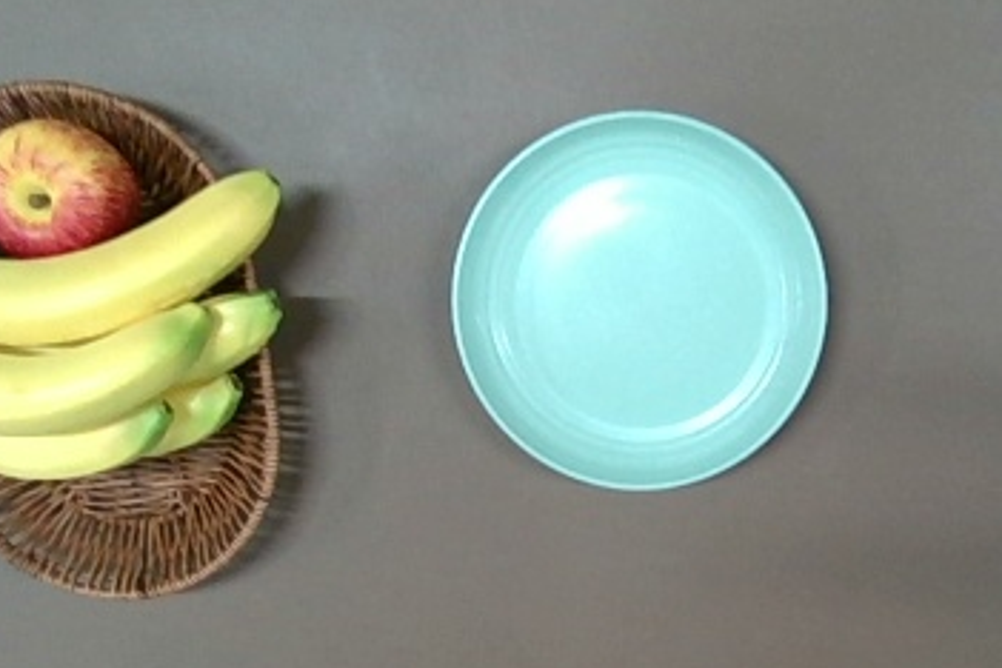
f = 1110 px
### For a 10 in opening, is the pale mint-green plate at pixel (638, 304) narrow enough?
Yep.

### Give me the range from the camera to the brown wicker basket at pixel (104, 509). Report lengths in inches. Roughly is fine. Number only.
25

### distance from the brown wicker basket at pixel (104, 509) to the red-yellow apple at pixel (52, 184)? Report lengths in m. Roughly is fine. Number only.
0.20

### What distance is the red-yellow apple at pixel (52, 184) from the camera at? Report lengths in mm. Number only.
532

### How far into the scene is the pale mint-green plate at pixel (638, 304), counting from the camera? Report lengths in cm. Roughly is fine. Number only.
61

